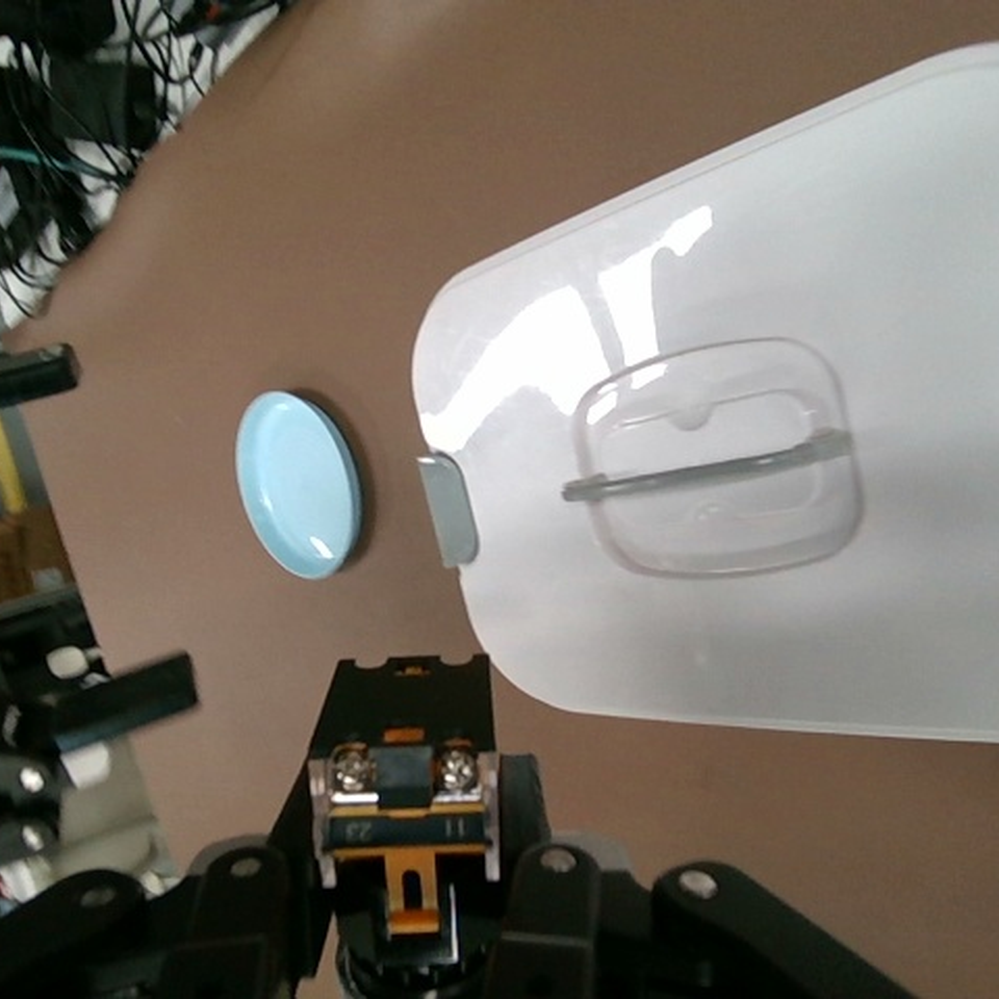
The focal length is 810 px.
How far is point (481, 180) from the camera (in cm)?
57.2
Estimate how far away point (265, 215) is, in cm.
74.8
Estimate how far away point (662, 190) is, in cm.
32.7
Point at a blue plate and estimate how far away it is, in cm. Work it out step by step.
Pixel: (298, 488)
Edge pixels: (298, 398), (298, 575)
Apparent size = 575 - 398 = 177 px
Real size ≈ 18.1 cm
Depth = focal length * real size / apparent size = 810 * 18.1 / 177 = 82.8 cm
